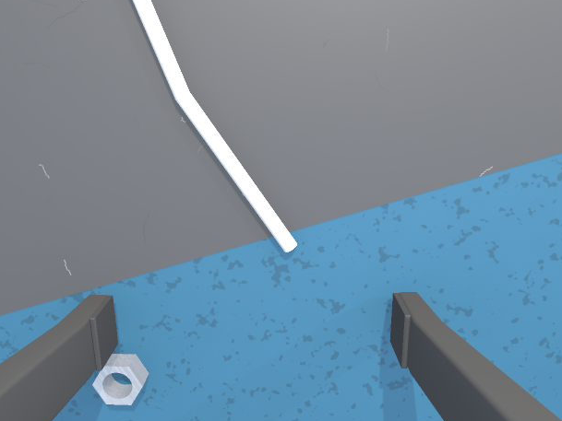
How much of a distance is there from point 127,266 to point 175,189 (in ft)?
0.112

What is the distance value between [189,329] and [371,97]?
105mm

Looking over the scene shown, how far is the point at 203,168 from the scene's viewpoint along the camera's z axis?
15.9 cm

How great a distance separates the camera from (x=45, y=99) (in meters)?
0.154

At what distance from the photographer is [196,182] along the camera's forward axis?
0.160 metres

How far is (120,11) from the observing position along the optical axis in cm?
14.7

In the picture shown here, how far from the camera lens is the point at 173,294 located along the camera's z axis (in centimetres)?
17.1

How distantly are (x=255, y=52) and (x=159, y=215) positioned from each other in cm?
6.4

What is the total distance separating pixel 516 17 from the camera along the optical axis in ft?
0.480

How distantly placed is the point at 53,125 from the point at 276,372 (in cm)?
11.9

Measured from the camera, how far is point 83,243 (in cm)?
16.6

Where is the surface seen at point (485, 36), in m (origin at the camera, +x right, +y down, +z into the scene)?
(0.064, -0.055, 0.148)

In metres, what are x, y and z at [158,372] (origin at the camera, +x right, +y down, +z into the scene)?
(-0.047, 0.062, 0.179)

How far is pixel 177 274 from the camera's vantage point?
0.169m

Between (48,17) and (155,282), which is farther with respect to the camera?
(155,282)

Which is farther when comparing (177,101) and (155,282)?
(155,282)
